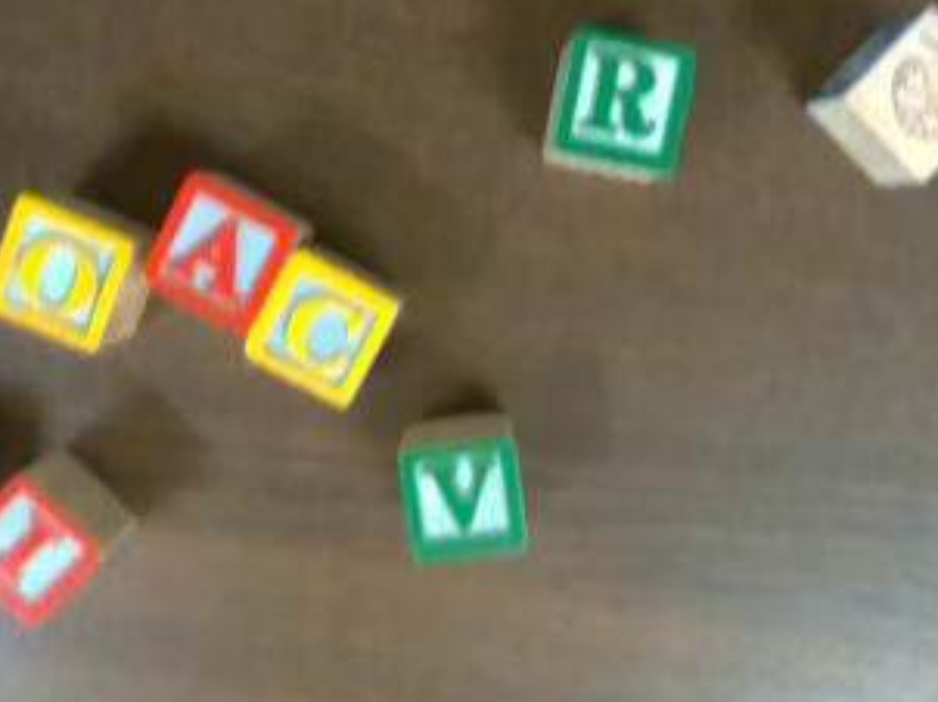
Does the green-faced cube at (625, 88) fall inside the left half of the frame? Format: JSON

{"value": "no"}

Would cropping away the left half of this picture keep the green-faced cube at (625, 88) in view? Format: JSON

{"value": "yes"}

